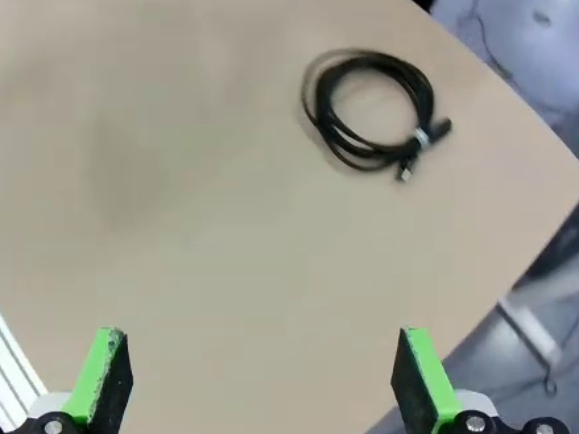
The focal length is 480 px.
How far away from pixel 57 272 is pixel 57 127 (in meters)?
0.17

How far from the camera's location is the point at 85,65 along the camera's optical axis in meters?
0.51

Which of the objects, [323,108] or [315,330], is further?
[323,108]

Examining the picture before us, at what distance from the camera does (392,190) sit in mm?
472

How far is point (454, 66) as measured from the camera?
523mm

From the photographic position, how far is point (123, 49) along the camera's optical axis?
519 mm

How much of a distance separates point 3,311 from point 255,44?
404 millimetres

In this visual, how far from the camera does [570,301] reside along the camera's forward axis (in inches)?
52.79

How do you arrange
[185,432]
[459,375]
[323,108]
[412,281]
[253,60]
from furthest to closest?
[459,375] > [253,60] > [323,108] > [412,281] > [185,432]

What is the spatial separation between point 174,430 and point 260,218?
21.7 cm

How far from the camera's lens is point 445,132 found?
48.1cm

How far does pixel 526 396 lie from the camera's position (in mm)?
1256

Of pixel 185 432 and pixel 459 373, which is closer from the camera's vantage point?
pixel 185 432

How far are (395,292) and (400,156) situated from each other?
0.14 metres

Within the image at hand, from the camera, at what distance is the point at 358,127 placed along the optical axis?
1.615 ft

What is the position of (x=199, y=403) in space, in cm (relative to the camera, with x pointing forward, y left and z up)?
(40.4, 7.9, -16.9)

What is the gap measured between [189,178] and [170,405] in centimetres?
22.2

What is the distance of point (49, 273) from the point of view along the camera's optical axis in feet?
1.43

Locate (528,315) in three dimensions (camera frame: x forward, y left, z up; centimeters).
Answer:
(130.3, -72.8, -29.4)

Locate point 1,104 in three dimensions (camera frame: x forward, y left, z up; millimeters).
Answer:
(494, 346, 139)

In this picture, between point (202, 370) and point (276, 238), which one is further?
point (276, 238)

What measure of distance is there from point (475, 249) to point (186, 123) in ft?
1.07

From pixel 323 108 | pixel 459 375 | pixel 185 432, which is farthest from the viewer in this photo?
pixel 459 375
